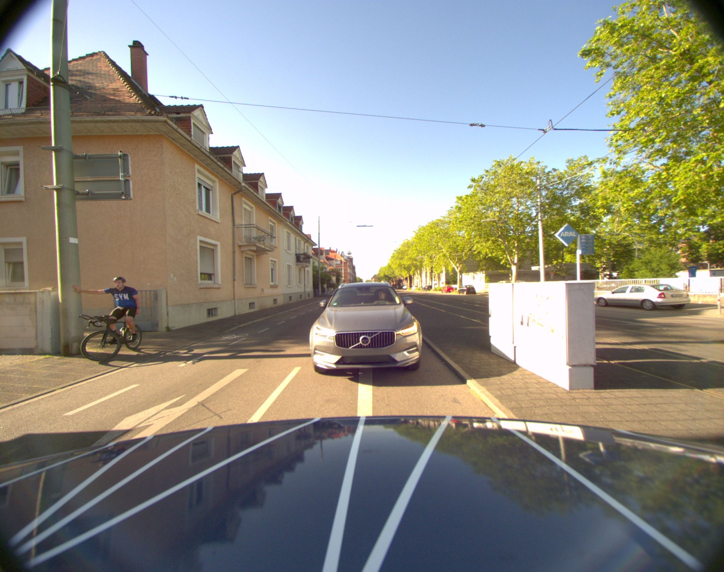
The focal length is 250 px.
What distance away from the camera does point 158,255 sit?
924 cm

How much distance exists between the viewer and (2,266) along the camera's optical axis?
9428mm

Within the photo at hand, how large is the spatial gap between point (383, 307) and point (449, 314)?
8455mm

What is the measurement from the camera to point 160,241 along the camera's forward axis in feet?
30.2

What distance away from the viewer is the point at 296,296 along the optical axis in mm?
26385

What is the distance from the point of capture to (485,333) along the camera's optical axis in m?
7.91

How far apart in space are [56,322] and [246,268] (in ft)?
33.7

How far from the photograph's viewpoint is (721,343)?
5.95m

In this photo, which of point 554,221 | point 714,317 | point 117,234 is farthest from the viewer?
point 554,221

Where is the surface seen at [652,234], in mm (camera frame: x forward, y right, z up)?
(38758, 44025, 8273)

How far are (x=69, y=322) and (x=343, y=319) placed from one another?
650 cm

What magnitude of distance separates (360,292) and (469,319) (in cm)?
687

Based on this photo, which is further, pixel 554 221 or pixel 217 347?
pixel 554 221

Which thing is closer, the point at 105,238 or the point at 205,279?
the point at 105,238

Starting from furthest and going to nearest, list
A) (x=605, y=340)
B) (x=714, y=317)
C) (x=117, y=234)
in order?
(x=714, y=317)
(x=117, y=234)
(x=605, y=340)

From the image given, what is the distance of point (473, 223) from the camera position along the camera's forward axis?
88.7 ft

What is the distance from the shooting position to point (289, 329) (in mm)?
10624

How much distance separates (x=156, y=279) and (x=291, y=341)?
5684 mm

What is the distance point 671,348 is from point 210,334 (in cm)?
1308

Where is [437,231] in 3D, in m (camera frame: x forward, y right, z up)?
(41.43, 12.14, 9.24)

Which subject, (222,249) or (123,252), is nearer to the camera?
(123,252)

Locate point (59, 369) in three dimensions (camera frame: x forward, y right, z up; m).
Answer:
(5.42, -6.47, -1.72)

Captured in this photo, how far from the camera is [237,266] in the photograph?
1439 centimetres
